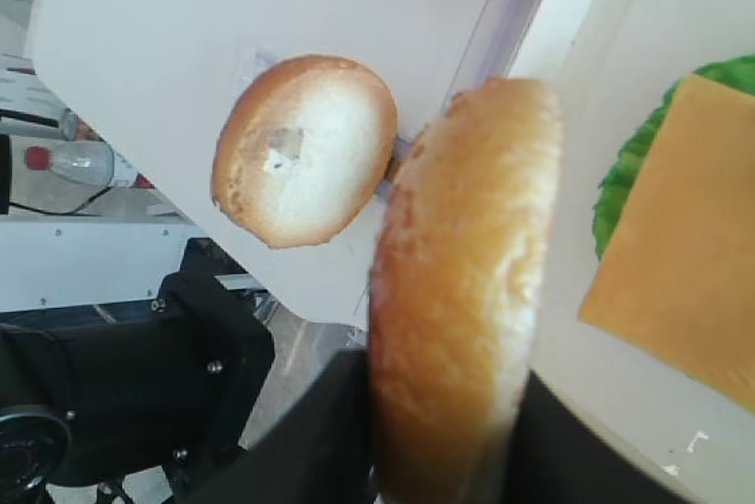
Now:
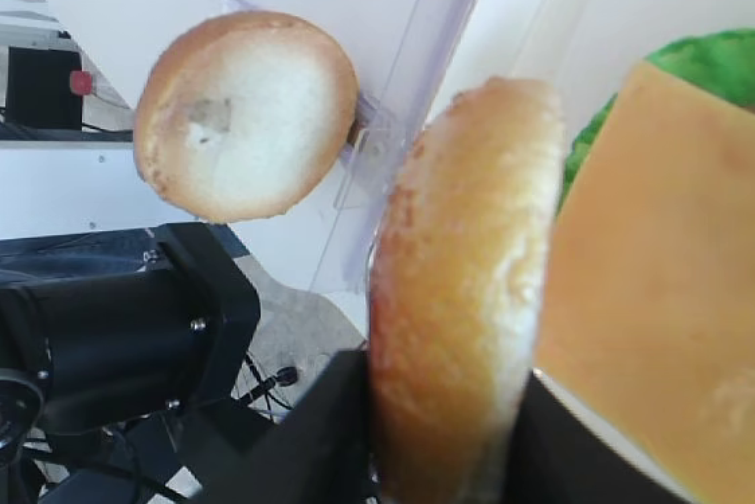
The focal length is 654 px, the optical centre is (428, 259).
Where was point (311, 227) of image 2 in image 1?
[339, 261]
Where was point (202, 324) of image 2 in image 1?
[219, 366]
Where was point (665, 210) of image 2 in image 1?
[721, 185]
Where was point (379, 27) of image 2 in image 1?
[415, 76]
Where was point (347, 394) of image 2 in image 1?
on the gripper
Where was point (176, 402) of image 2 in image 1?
[184, 452]
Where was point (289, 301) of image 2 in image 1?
hidden
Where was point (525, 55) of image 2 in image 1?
[558, 91]
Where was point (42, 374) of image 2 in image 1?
[70, 414]
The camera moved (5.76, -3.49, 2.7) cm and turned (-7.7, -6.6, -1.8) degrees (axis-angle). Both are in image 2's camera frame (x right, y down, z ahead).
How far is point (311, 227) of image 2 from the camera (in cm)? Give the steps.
Match in image 1: (339, 261)
Lens distortion: small
Corrected for the turn = (339, 261) rotated by (7.7, 6.6, 1.8) degrees = (416, 171)
Disparity in x = 416 - 311 = 105 px
Pixels from centre = 416 - 428 = -12 px
Depth = (focal length * move right - pixels from centre * move ahead) / disparity = (654 * 5.76 - (-12) * 2.7) / 105 = (3767.04 - (-32.4)) / 105 = 3799.44 / 105 = 36.2 cm
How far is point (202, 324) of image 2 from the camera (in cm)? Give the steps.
Match in image 1: (219, 366)
Lens distortion: small
Corrected for the turn = (219, 366) rotated by (7.7, 6.6, 1.8) degrees = (300, 270)
Disparity in x = 300 - 202 = 98 px
Pixels from centre = 300 - 428 = -128 px
Depth = (focal length * move right - pixels from centre * move ahead) / disparity = (654 * 5.76 - (-128) * 2.7) / 98 = (3767.04 - (-345.6)) / 98 = 4112.64 / 98 = 42.0 cm
